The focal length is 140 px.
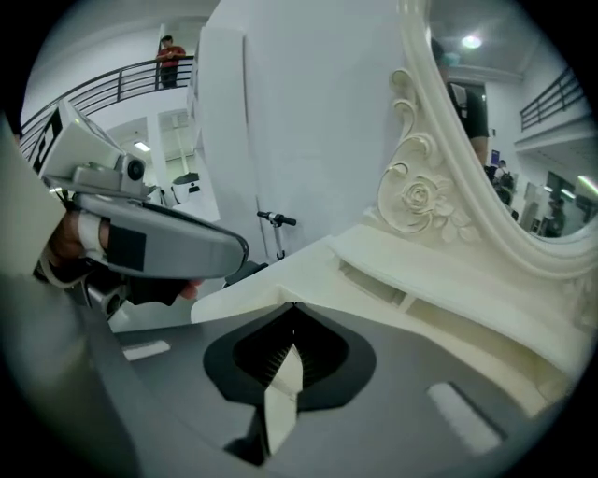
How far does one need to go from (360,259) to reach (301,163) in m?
0.387

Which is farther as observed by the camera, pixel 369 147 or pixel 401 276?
pixel 369 147

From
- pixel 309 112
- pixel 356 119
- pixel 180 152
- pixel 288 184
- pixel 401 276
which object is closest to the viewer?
pixel 401 276

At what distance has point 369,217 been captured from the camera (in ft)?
0.981

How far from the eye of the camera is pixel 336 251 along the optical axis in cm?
25.0

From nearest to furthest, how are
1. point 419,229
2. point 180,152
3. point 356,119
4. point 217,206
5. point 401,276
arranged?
point 401,276
point 419,229
point 356,119
point 217,206
point 180,152

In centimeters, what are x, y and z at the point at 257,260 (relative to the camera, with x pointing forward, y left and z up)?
(100.4, 29.0, -17.8)

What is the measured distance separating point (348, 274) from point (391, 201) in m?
0.177

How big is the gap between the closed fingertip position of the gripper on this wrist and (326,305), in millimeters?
168

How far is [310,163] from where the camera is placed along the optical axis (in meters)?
0.429

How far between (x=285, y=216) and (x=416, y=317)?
1.909 feet

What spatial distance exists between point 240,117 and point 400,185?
2.663ft

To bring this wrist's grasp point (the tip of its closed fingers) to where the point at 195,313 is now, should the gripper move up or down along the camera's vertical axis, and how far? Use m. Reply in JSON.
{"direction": "down", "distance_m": 0.110}

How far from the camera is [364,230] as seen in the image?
299 millimetres

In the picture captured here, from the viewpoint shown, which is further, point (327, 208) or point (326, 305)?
point (327, 208)

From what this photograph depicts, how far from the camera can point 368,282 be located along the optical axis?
0.874ft

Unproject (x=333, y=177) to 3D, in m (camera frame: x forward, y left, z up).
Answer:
(0.387, -0.105, 0.169)

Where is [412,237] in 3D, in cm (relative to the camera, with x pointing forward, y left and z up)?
(23.5, -22.9, -0.4)

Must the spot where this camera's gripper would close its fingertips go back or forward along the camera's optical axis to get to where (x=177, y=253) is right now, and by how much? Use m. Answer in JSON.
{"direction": "back", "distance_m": 0.052}

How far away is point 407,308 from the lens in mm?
191

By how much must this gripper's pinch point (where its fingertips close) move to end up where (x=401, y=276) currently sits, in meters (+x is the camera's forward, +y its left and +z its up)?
(0.067, -0.158, -0.006)

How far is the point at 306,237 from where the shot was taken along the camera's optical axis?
0.578m

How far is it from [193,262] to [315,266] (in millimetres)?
300

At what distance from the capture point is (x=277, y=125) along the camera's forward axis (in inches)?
18.58

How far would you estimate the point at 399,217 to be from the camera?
0.244m

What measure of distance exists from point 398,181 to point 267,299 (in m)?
0.322

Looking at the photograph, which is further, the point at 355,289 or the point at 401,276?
the point at 355,289
